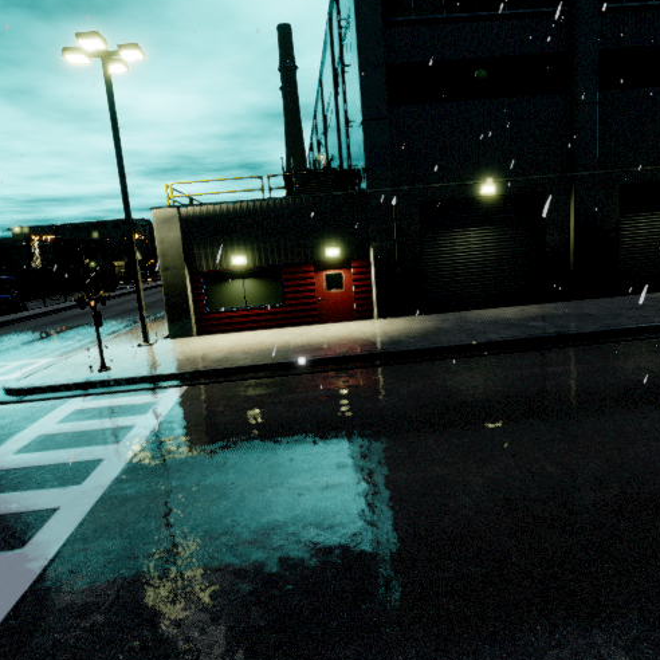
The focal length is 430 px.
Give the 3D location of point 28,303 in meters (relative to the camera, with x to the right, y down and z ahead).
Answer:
(-33.42, -2.97, 46.77)

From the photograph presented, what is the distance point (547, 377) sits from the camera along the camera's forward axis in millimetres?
9402

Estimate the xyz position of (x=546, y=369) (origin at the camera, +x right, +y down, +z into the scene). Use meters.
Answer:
(4.93, 0.88, 9.94)

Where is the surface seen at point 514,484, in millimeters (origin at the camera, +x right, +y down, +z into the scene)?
(2317, 1938, 5547)

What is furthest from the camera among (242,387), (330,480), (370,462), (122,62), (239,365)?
(122,62)

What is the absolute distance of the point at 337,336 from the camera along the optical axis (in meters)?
14.3

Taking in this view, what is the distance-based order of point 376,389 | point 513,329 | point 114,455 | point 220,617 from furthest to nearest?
point 513,329 → point 376,389 → point 114,455 → point 220,617

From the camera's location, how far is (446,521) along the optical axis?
4954 millimetres

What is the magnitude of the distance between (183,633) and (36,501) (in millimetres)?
3670

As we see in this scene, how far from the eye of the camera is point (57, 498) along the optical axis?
607 cm

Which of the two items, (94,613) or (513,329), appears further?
(513,329)

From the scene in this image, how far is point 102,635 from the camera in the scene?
3.79 metres

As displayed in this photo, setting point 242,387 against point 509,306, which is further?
point 509,306

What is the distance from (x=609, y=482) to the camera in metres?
5.45

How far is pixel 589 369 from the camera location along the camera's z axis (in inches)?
382

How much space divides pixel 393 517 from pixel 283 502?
1.41 metres

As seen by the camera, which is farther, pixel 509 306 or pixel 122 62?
pixel 509 306

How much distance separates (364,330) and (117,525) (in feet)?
34.4

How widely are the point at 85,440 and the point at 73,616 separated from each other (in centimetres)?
460

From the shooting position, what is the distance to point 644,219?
1759cm

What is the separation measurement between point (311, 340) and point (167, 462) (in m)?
7.60

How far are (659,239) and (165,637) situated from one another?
845 inches

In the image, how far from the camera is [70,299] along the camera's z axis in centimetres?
5079
